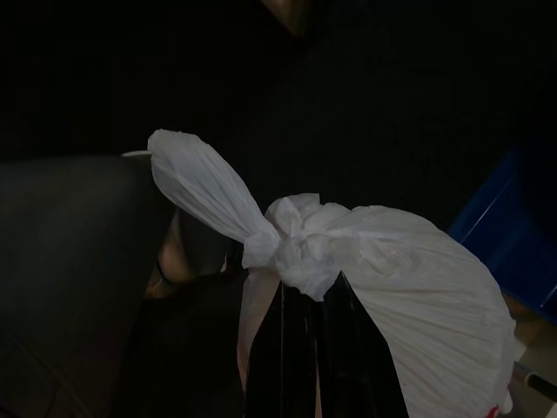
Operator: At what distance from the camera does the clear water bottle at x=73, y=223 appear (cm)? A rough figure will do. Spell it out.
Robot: not in view
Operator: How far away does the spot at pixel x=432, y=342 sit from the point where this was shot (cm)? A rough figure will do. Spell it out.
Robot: twelve centimetres
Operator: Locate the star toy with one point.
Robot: no star toy visible
